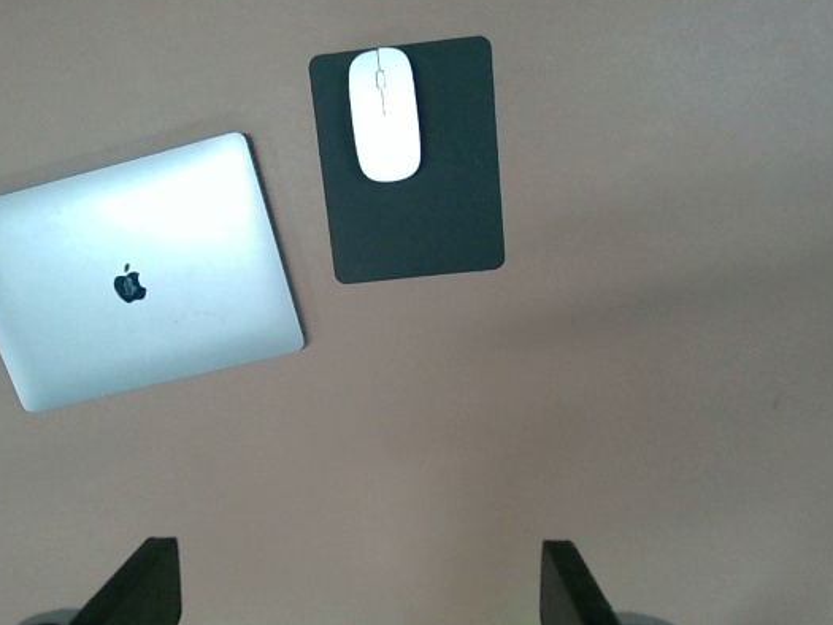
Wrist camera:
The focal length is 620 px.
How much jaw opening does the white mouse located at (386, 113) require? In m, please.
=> ~0.060 meters.
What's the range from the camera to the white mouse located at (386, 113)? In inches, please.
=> ~21.3 inches.
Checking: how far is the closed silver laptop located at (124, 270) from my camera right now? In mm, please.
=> ~597 millimeters.
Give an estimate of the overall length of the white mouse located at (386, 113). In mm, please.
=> ~112 millimeters.
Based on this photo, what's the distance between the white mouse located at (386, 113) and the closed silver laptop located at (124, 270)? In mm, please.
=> ~294 millimeters.
